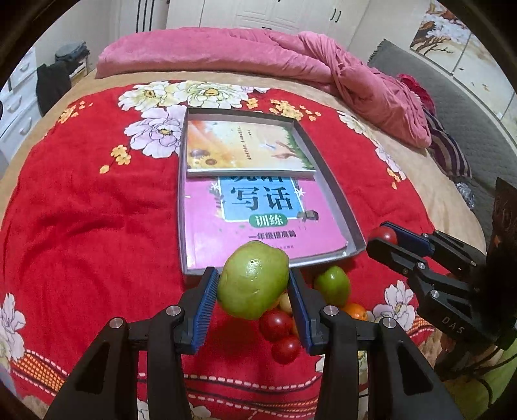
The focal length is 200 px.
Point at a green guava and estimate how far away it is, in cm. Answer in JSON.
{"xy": [254, 279], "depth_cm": 10.1}
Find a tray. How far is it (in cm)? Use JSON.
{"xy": [336, 191], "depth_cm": 29.2}
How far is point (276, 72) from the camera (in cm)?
58.6
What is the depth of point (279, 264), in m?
0.11
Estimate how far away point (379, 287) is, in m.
0.24
